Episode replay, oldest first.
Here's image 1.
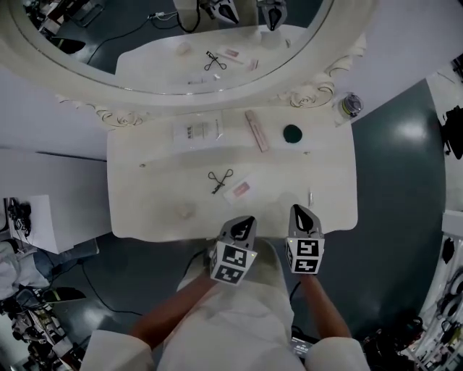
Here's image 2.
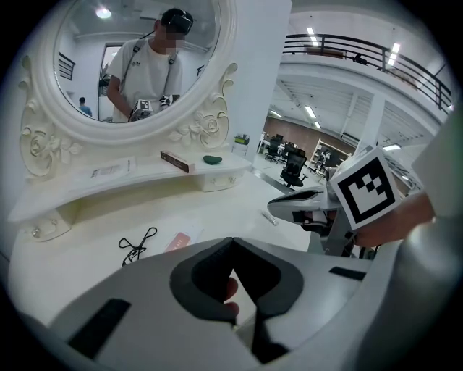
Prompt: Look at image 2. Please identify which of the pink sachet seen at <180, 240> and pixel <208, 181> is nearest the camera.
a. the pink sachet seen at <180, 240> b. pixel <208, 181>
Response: a.

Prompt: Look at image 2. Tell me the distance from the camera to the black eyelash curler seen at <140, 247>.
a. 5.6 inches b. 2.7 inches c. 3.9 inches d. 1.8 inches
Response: a.

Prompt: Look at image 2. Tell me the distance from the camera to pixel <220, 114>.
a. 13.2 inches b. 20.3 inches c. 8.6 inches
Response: a.

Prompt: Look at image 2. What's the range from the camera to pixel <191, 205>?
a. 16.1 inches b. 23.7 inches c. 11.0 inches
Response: c.

